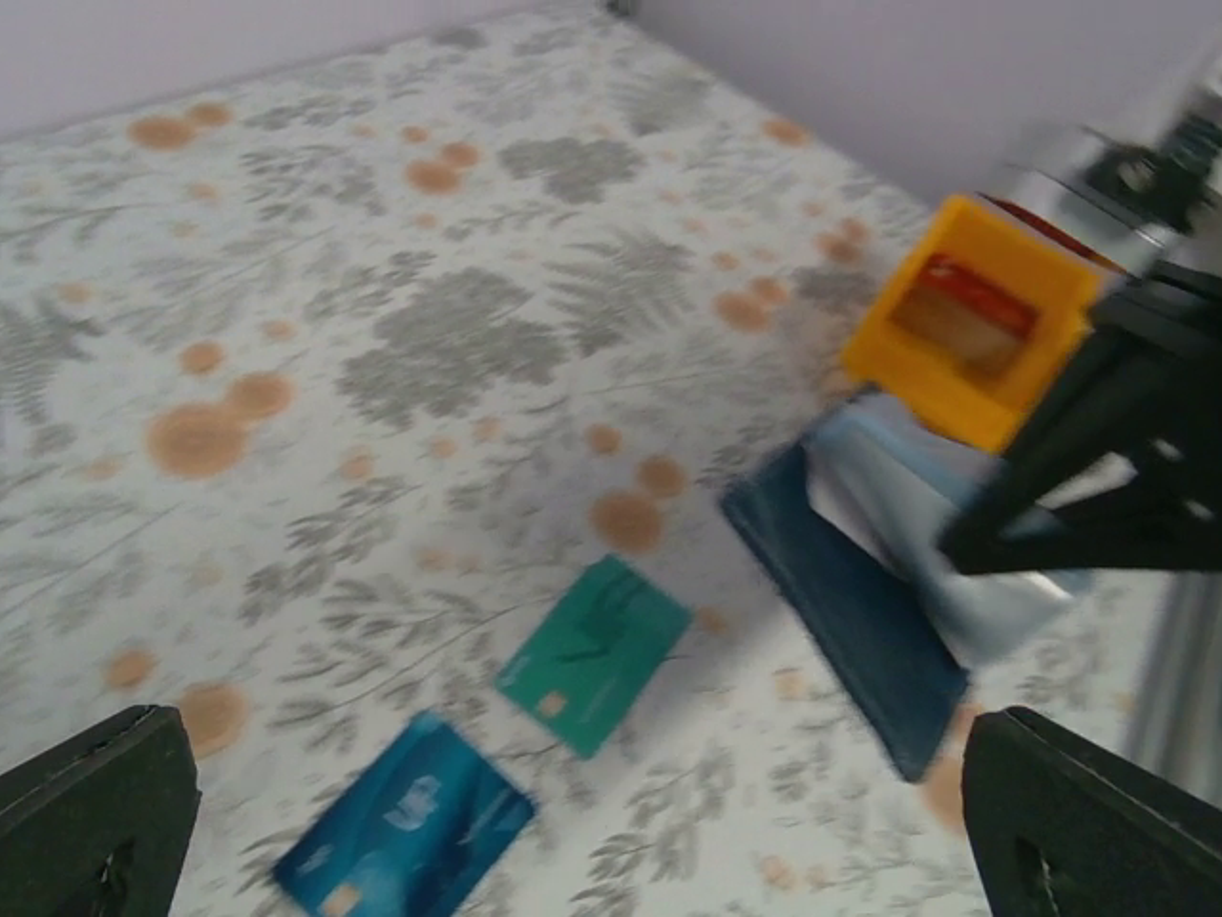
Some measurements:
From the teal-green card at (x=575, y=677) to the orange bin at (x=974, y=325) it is 40.4 centimeters.
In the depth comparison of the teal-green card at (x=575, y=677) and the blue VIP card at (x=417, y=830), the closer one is the blue VIP card.
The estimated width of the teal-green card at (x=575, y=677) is 5.4 centimeters.
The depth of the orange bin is 58.4 centimeters.
